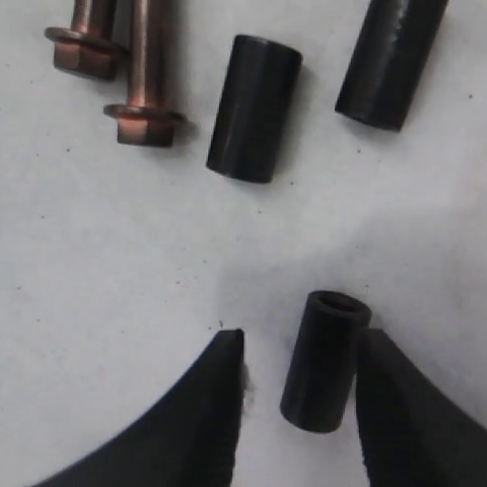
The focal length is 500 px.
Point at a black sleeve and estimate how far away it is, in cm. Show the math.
Position in the image: (324, 360)
Opposite edges: (305, 430), (343, 293)
Size in the image = sqrt((343 - 305)^2 + (430 - 293)^2) = 142 px
Physical size ≈ 3.8 cm
Depth = focal length * physical size / size in the image = 500 * 3.8 / 142 = 13.4 cm
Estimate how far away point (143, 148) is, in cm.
14.3
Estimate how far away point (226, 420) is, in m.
0.098
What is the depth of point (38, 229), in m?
0.150
